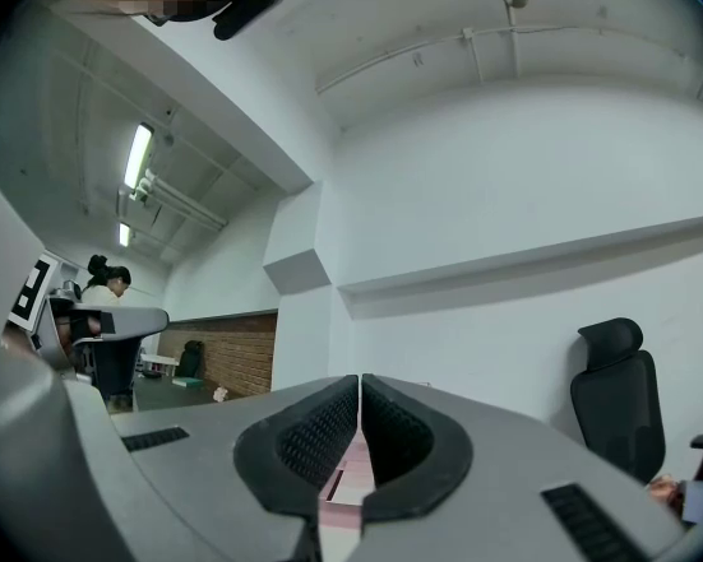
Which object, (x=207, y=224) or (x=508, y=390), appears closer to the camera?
(x=508, y=390)

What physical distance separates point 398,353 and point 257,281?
122.0 centimetres

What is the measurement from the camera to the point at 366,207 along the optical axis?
3.507ft

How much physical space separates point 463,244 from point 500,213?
0.731 ft

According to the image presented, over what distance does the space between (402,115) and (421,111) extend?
16.5 cm

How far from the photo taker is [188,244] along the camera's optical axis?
347.6 cm

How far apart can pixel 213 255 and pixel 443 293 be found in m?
2.824

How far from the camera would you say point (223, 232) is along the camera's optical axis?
243.6cm

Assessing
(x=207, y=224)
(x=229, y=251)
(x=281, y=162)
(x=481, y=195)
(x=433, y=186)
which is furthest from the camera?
(x=207, y=224)

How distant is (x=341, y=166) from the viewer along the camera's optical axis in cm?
136.8

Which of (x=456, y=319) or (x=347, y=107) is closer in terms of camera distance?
(x=456, y=319)

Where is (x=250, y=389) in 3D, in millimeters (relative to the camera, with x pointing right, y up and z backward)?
(-816, -872, -1335)

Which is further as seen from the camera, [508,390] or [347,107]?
[347,107]

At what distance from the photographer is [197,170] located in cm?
206.0

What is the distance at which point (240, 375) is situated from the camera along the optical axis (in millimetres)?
1455

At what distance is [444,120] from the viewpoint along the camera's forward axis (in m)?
1.008

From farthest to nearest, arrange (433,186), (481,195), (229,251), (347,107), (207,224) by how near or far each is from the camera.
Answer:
(207,224) > (229,251) > (347,107) > (433,186) > (481,195)

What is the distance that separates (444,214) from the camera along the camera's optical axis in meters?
0.802

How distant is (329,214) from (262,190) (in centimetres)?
168.4

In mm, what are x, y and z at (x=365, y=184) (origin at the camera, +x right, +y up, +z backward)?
(87, 619, -1146)

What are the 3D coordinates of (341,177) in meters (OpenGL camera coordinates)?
(-0.078, 0.757, -1.308)

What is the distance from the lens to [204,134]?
4.938 ft

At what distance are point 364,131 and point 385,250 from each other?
1269 millimetres
